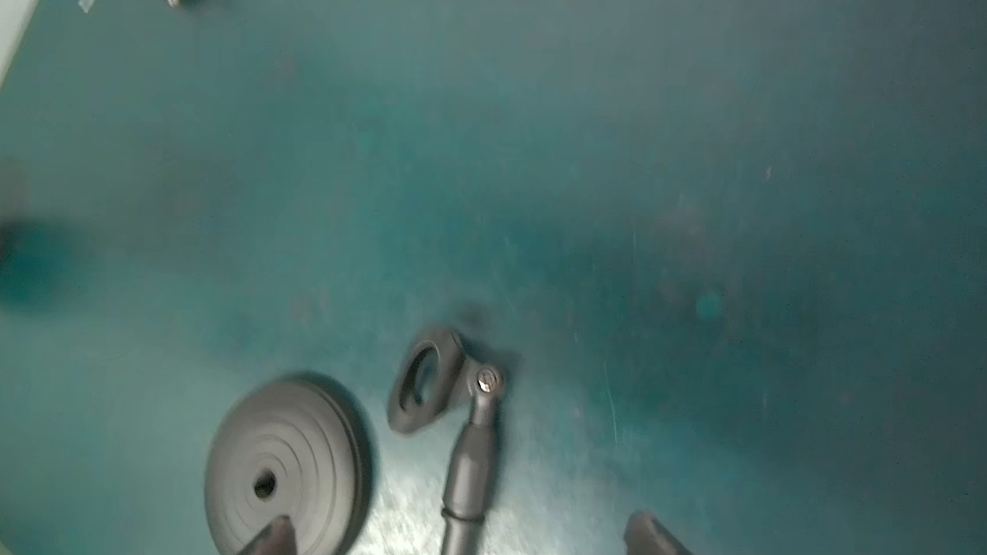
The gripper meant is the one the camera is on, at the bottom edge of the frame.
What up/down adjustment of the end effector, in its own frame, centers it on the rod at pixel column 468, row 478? Down: 7.7 centimetres.
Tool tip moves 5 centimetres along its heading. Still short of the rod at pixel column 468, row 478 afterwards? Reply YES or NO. YES.
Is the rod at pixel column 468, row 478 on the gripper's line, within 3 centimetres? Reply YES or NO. NO.
